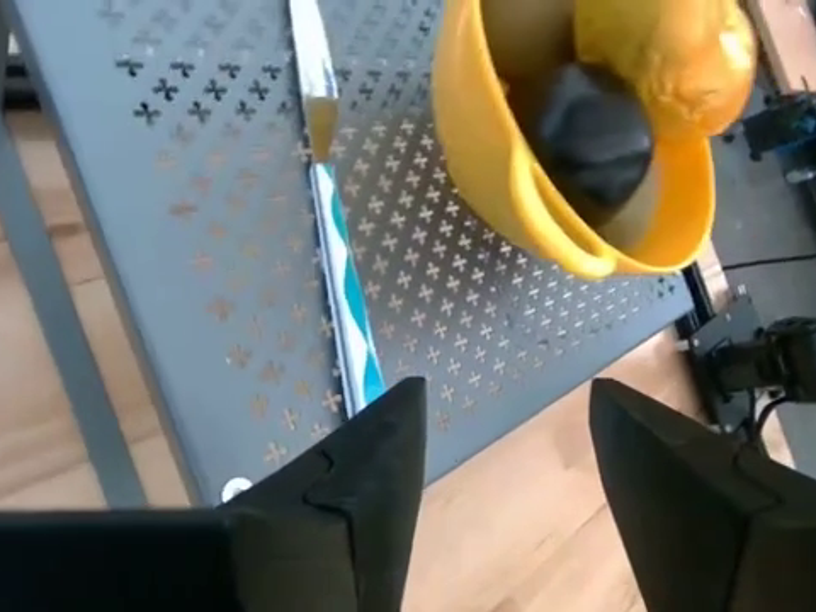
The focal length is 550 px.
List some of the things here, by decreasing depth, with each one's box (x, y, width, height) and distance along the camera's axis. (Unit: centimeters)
yellow fruit: [575, 0, 181, 138], 18.5 cm
black round object: [527, 63, 127, 158], 17.3 cm
yellow bowl: [432, 0, 282, 279], 17.0 cm

